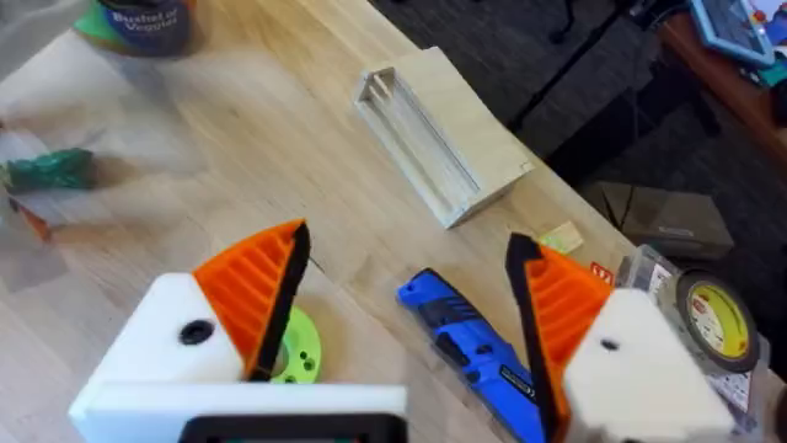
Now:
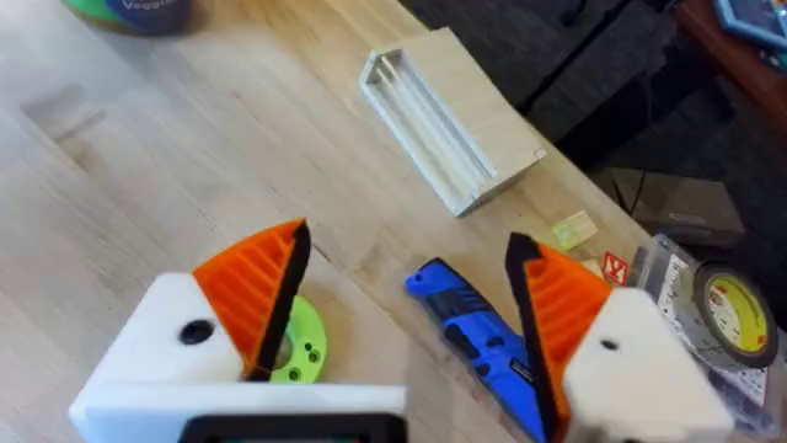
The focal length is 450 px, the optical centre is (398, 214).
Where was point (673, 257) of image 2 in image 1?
[657, 267]
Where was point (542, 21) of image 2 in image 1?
[531, 39]
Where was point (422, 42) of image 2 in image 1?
[413, 60]
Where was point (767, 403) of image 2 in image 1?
[751, 407]
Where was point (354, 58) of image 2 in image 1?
[347, 76]
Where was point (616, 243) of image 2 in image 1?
[602, 253]
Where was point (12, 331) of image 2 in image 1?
[15, 341]
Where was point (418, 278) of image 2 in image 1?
[410, 288]
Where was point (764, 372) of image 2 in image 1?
[746, 377]
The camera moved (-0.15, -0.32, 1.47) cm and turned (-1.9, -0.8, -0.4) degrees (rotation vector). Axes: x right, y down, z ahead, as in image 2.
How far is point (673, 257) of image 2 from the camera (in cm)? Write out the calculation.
Same point in image 1: (657, 267)
Lens distortion: small
With the camera's turn undone = (657, 267) rotated by (1.9, 0.8, 0.4) degrees = (664, 254)
Parallax in x = 664 − 673 = -9 px, too small to triangulate
Estimated depth ≈ 50.5 cm
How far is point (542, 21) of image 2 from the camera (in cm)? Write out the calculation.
Same point in image 1: (531, 39)
Lens distortion: small
With the camera's turn undone = (531, 39) rotated by (1.9, 0.8, 0.4) degrees = (541, 22)
Parallax in x = 541 − 542 = -1 px, too small to triangulate
Estimated depth ≈ 222.0 cm
